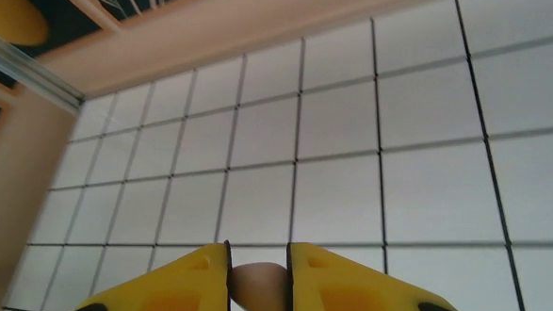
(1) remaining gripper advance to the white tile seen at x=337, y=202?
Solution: About 254 mm
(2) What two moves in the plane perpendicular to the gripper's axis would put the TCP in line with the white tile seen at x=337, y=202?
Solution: Right 89 mm / down 176 mm
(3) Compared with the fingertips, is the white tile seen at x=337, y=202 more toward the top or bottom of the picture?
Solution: Top
